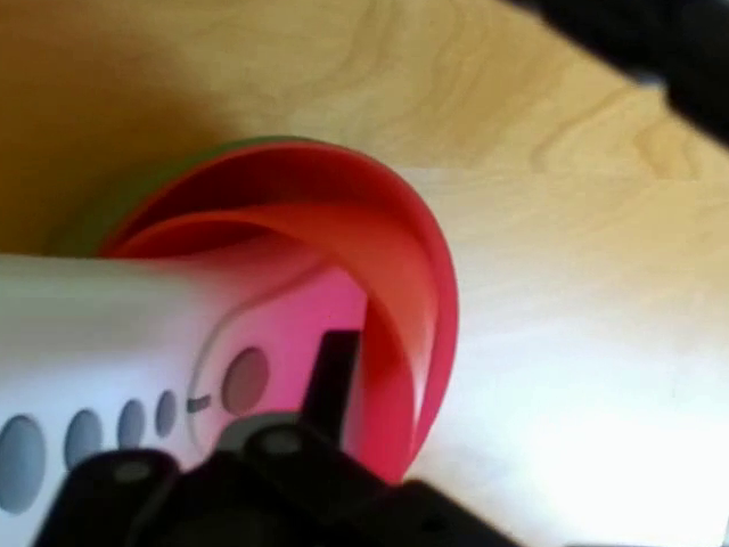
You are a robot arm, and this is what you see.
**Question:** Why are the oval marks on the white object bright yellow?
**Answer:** The oval marks on the white object are grey, not yellow.

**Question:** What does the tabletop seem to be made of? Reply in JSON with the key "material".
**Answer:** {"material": "wood"}

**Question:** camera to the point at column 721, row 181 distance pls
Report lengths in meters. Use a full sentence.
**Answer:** In camera coordinates, the point at column 721, row 181 has a depth of 0.428m.

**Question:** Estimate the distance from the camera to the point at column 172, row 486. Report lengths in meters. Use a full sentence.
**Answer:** The point at column 172, row 486 lies at roughly 0.109m from the camera.

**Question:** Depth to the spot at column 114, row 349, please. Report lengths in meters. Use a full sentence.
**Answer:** The camera sees the spot at column 114, row 349 at a depth of 0.151m.

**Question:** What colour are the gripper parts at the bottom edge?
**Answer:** The gripper parts at the bottom edge are mostly black.

